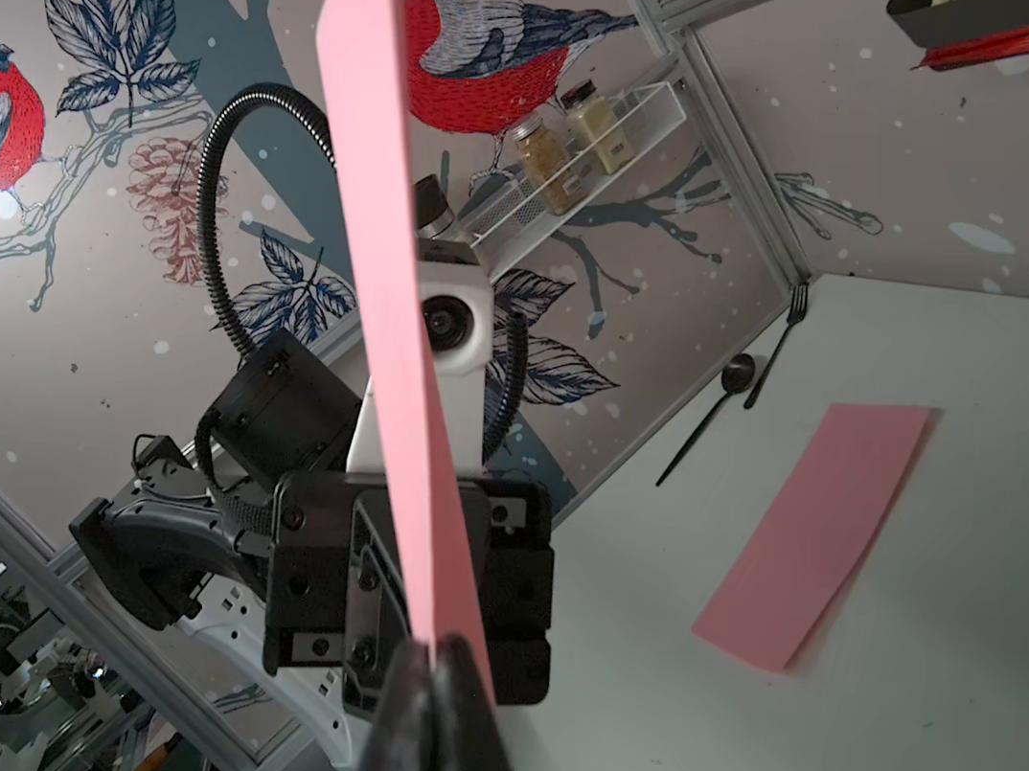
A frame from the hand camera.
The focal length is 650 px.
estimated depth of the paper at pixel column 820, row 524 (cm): 62.3
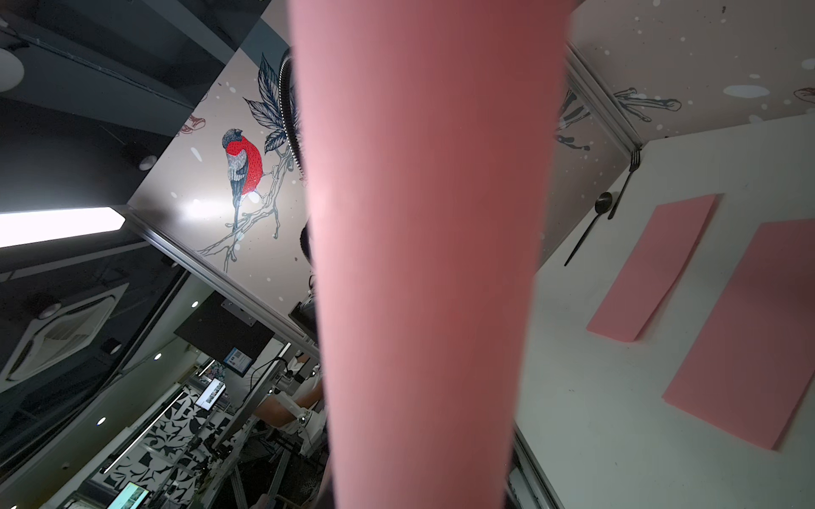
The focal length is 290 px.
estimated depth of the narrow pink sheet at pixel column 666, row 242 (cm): 53.6
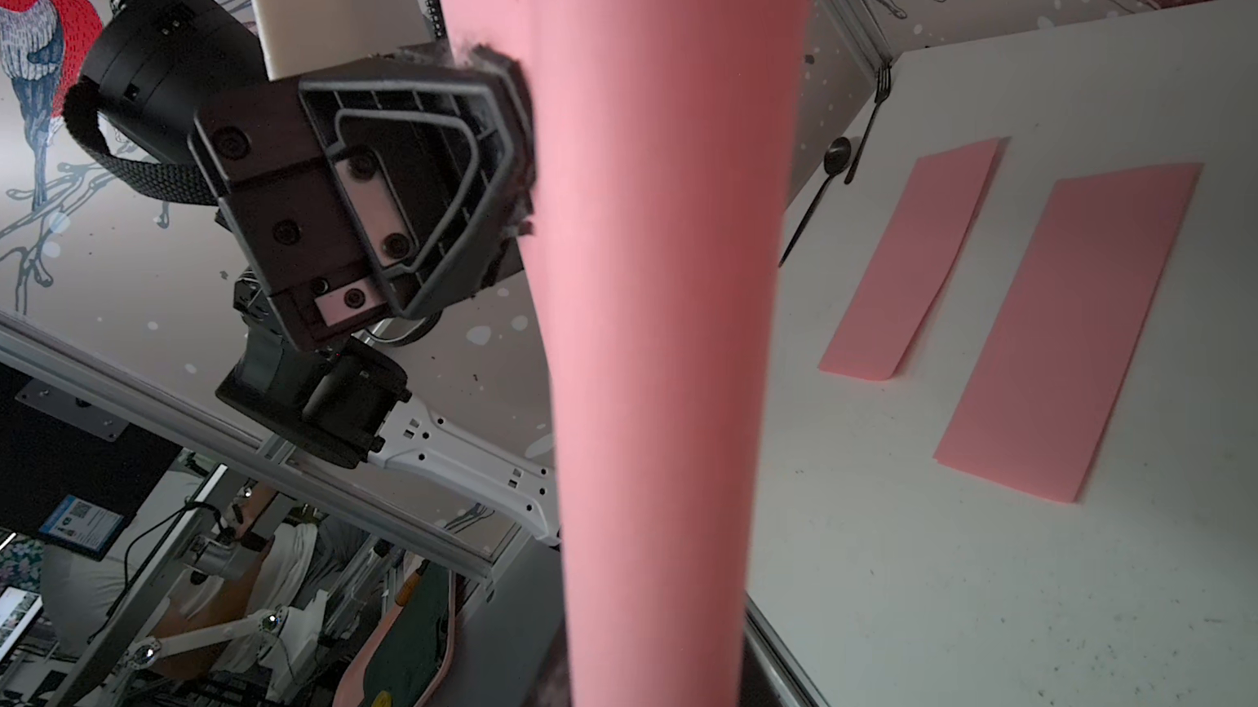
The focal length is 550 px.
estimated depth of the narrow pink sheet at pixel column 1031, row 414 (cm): 44.3
